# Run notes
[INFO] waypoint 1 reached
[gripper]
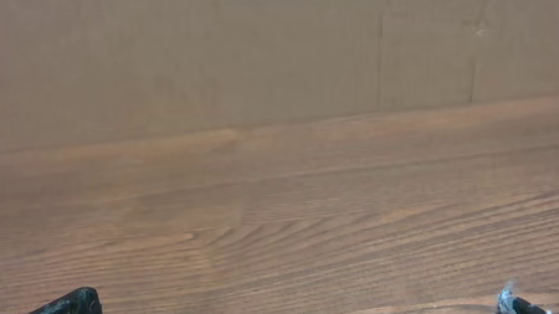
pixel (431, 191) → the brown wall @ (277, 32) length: 305 mm
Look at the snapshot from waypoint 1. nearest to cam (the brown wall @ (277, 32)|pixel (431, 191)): pixel (431, 191)
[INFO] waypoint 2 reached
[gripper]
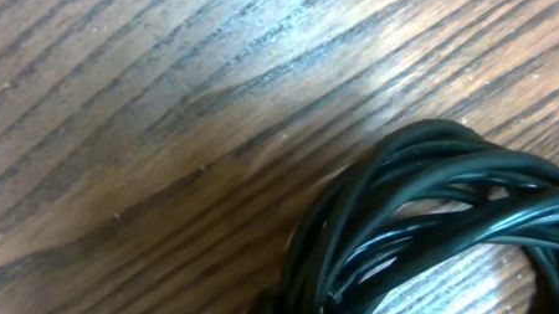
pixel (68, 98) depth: 99 mm
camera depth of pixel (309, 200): 103 mm
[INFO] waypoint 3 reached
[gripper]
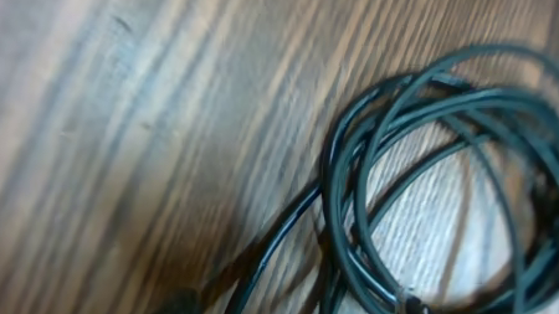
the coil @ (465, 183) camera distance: 152 mm
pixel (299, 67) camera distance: 139 mm
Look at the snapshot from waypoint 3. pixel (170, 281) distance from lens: 129 mm
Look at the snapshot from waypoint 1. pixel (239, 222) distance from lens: 410 mm
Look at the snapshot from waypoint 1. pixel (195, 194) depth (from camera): 469 mm
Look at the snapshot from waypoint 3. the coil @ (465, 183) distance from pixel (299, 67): 78 mm
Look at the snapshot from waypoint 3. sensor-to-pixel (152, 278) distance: 128 mm
